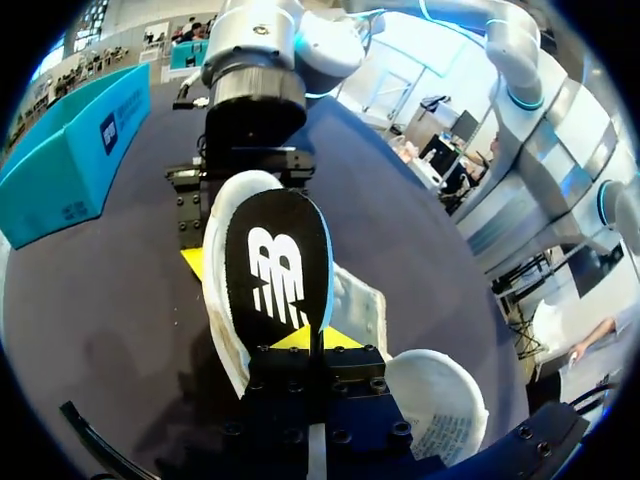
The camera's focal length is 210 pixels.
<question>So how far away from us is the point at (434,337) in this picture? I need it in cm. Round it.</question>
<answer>about 24 cm</answer>
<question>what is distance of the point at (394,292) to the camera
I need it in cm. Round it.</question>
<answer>about 26 cm</answer>
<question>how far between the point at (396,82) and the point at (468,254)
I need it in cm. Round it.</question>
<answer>about 321 cm</answer>
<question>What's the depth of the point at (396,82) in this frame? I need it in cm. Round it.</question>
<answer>about 229 cm</answer>
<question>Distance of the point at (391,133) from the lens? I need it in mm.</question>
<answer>about 2825 mm</answer>
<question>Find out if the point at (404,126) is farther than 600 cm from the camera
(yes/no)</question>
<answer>no</answer>
